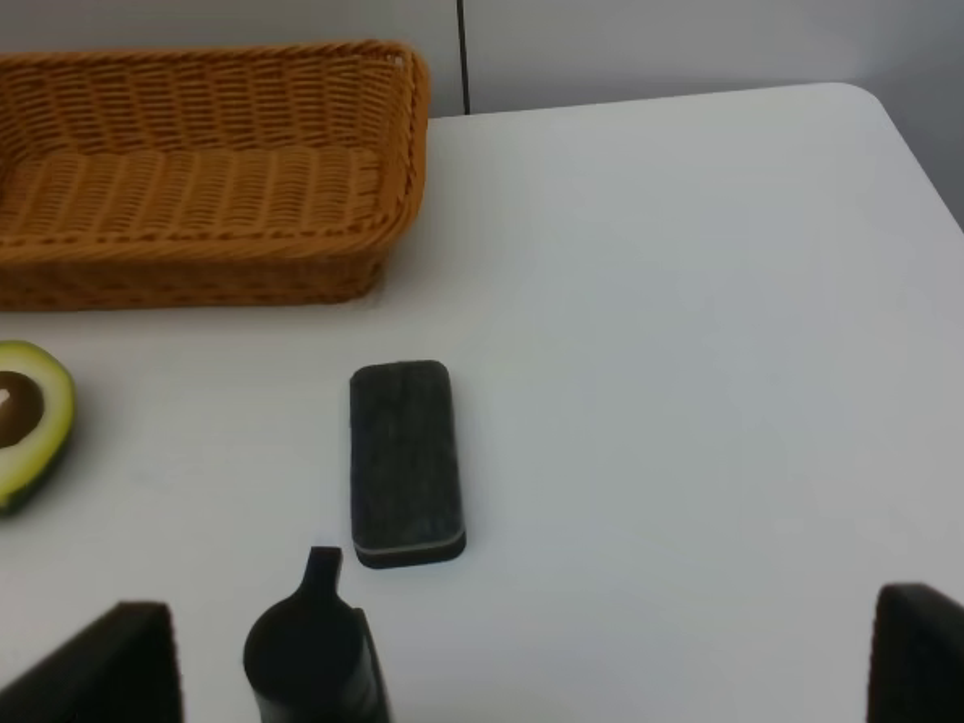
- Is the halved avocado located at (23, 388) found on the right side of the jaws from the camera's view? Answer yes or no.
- no
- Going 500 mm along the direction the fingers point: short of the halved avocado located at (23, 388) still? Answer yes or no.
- no
